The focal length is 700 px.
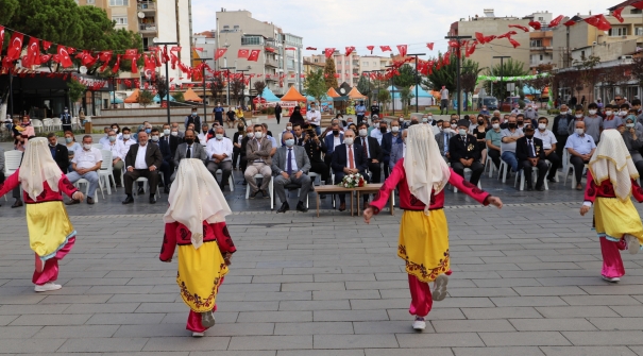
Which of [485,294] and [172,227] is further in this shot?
[485,294]

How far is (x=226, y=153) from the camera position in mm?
15913

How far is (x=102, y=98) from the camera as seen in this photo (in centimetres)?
6846

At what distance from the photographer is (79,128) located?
43.4m

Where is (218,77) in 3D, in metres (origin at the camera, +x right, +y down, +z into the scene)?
(-9.99, -9.79, 67.47)

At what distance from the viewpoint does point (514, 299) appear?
6.85m

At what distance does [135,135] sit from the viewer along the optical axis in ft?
62.3

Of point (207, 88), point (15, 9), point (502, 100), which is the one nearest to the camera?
point (15, 9)

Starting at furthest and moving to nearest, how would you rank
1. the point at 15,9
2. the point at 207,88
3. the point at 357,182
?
the point at 207,88 > the point at 15,9 > the point at 357,182

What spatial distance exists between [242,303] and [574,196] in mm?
9409

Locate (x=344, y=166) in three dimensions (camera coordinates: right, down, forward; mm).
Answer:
(460, -230, 13711)

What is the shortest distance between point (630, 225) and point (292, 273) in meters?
3.73

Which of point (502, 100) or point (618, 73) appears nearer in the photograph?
point (618, 73)

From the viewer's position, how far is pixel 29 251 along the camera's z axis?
32.5 feet

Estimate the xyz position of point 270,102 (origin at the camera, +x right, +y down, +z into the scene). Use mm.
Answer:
(-4899, -7247, 66878)

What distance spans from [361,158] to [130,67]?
1769 inches

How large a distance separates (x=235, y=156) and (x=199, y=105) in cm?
3214

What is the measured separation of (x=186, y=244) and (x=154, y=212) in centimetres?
792

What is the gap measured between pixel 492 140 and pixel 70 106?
3976 cm

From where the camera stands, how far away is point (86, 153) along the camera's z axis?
15.1 m

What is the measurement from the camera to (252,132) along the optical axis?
15154 millimetres

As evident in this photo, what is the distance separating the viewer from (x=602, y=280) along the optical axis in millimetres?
7577

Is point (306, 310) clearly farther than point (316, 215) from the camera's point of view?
No
